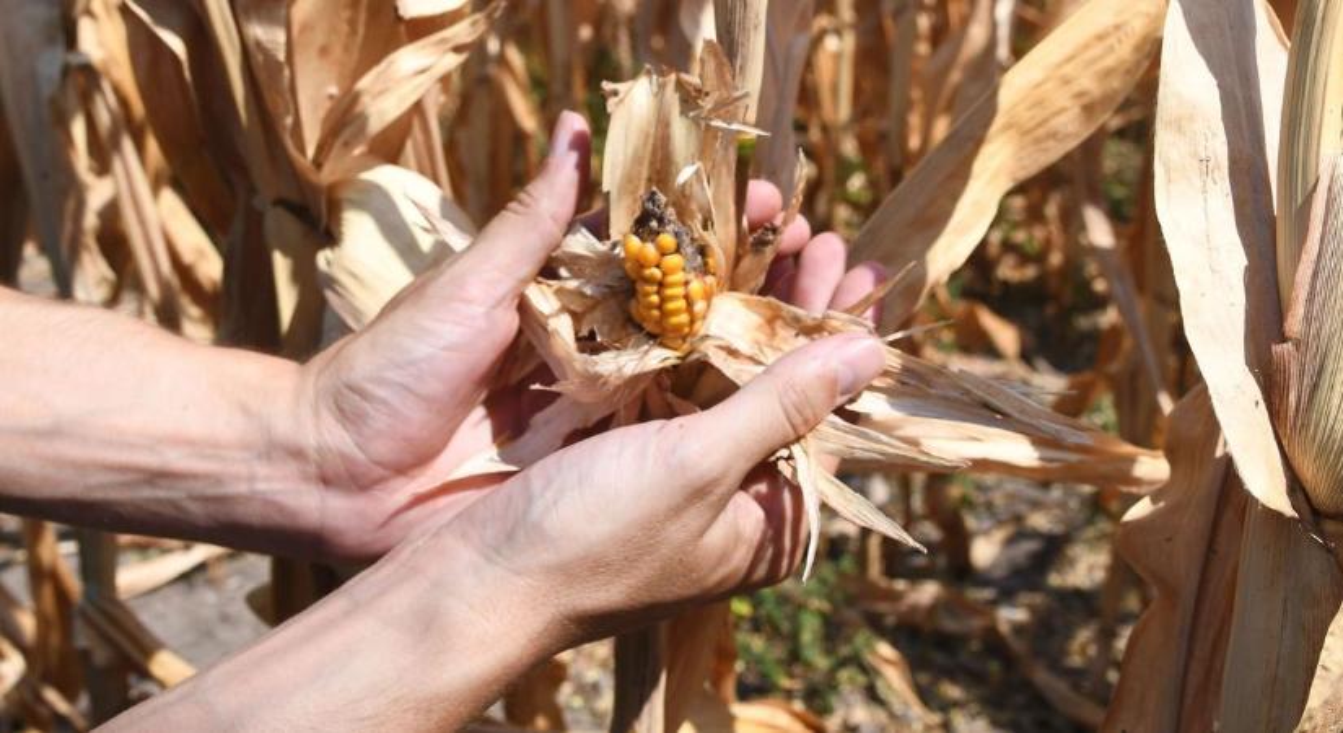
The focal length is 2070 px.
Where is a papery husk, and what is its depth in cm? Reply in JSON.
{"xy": [927, 408], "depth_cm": 67.7}
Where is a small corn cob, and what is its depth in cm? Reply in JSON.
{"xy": [666, 276], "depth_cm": 62.8}
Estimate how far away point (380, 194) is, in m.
0.728
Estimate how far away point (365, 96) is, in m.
0.721
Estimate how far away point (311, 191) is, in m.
0.731
